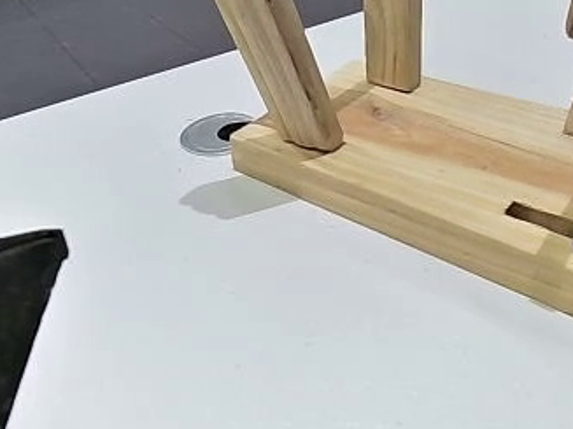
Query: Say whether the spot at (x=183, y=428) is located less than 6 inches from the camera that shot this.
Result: No.
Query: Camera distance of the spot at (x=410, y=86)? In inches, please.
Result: 14.2 inches or so.
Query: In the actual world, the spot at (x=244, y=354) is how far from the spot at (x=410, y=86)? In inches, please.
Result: That's roughly 8.7 inches.
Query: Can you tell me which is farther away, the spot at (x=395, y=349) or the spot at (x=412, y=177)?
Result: The spot at (x=412, y=177) is the farther one.
